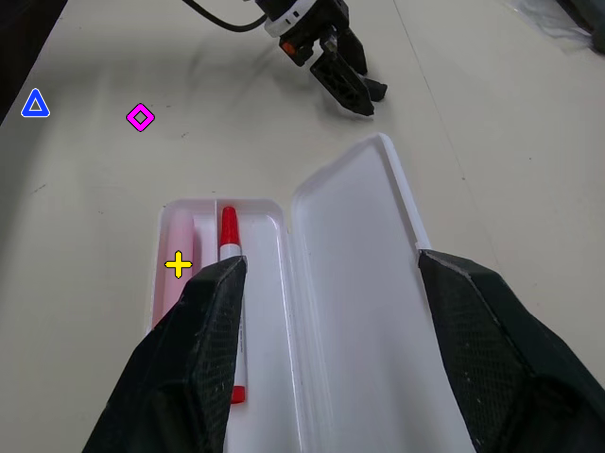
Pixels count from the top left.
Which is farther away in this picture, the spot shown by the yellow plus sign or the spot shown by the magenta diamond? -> The spot shown by the magenta diamond is farther.
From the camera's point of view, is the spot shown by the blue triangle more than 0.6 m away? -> no
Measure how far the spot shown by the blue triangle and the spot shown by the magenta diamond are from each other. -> Somewhere around 0.08 m.
